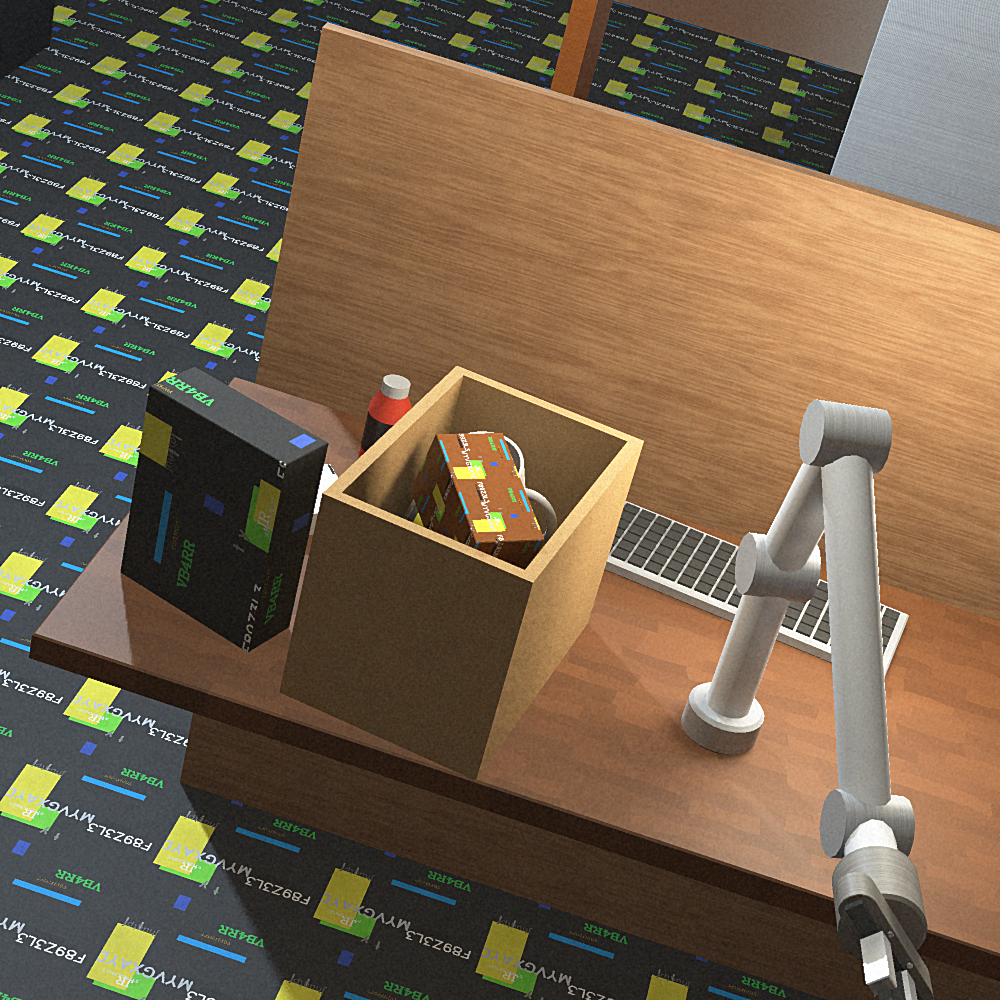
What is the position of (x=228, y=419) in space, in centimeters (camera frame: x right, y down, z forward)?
(-24.4, -7.2, 183.7)

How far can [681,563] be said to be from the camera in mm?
2180

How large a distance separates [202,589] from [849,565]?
60.4 cm

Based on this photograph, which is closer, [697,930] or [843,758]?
[843,758]

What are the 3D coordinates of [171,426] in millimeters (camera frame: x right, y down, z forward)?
(-299, -67, 1857)

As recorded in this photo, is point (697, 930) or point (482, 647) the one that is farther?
point (697, 930)

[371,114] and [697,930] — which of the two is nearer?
[371,114]

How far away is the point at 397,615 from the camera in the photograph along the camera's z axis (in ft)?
5.833

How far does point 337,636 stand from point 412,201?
70.1 centimetres

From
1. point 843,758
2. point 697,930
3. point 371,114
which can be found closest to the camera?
point 843,758

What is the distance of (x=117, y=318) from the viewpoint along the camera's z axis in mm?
3890

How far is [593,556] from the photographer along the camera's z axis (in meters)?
1.946

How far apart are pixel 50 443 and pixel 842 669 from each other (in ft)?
6.777

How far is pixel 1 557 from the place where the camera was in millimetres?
3174

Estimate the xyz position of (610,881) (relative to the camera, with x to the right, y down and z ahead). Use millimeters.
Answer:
(149, 514, 2748)

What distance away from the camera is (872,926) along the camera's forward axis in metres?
1.552

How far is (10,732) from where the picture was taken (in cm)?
284.1

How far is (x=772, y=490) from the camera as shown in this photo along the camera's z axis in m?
2.412

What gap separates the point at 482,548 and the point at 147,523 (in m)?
0.364

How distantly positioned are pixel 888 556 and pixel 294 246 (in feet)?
2.597

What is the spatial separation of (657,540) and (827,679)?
247 mm

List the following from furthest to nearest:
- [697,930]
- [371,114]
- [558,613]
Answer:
[697,930], [371,114], [558,613]

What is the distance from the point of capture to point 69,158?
14.547ft
